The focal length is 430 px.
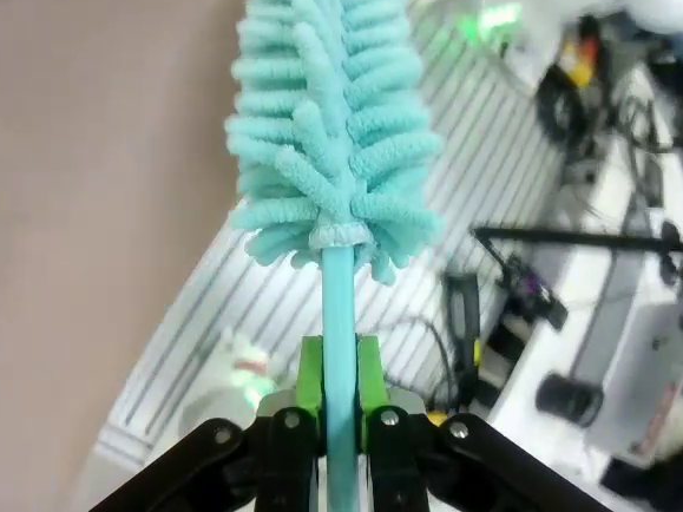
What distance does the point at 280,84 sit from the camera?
12.4 centimetres

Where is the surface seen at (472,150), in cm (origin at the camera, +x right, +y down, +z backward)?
(21.9, -17.6, -67.7)

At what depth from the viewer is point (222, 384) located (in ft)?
1.71

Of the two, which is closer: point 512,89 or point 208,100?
point 208,100

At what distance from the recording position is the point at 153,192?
346mm

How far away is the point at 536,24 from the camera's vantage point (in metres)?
0.58

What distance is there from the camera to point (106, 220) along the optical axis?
0.33 meters

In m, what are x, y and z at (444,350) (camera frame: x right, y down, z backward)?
(0.170, 0.157, -0.683)

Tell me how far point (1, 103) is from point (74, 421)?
29.9 centimetres

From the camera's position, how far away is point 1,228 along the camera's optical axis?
0.936 ft

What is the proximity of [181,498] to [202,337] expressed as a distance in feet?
1.51

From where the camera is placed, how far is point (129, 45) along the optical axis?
1.037 ft

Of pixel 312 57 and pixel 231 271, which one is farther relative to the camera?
pixel 231 271

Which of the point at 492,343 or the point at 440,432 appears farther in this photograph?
the point at 492,343

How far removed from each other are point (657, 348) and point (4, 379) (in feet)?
3.44

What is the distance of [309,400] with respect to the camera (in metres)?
0.11

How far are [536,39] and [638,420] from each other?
0.74m
